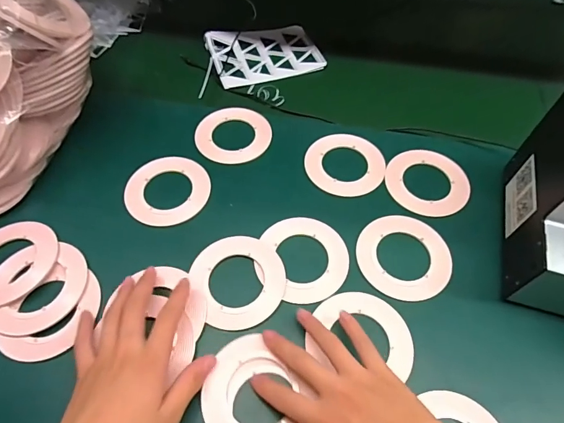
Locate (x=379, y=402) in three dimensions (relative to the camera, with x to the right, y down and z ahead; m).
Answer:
(0.073, 0.143, 0.293)

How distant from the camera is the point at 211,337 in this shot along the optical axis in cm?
38.8

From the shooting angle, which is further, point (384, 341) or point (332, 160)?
point (332, 160)

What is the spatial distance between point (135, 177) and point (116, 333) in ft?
0.691

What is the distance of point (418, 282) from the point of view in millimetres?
416

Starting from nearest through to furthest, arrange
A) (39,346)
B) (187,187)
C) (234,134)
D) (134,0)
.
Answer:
(39,346), (187,187), (234,134), (134,0)

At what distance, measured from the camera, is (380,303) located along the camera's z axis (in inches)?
15.87

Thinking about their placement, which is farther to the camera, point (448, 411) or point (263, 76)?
point (263, 76)

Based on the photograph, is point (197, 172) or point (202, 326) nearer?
point (202, 326)

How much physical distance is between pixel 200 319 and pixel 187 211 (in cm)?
13.4

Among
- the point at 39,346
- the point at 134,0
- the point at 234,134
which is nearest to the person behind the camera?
the point at 39,346

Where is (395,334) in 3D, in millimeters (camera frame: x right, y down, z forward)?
(112, 122, 386)

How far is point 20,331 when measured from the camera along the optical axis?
37.5 cm

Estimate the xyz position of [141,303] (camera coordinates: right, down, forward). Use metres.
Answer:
(-0.130, 0.085, 0.360)

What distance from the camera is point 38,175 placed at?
47.7 centimetres

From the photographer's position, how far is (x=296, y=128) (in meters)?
0.534

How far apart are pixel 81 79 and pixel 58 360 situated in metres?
0.326

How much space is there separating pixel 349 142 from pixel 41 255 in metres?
0.392

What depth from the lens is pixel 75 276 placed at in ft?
1.345

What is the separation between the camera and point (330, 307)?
40.0 centimetres

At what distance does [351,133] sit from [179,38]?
1.156 ft

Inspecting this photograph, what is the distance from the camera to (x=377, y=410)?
0.288 m

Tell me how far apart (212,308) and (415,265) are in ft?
0.728
